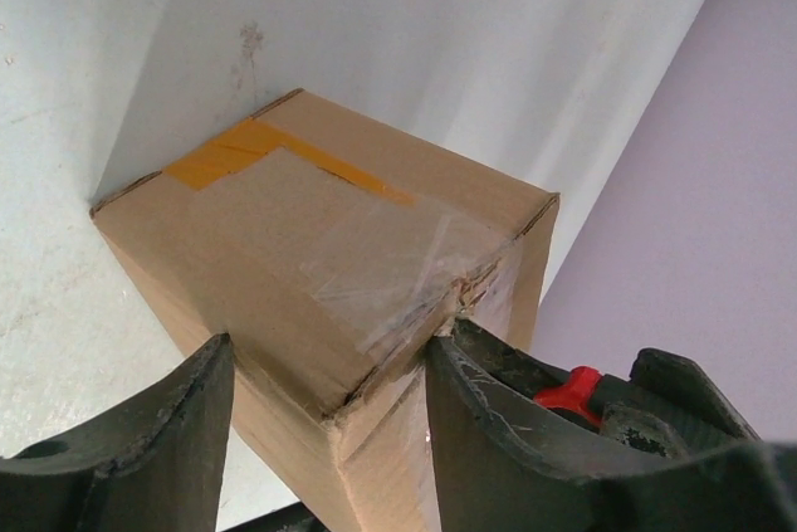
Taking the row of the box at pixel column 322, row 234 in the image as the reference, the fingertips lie below it.
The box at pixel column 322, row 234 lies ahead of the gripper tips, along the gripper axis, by 3.1 centimetres.
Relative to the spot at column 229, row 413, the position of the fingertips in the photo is higher.
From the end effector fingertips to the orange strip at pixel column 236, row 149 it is 8.7 centimetres.
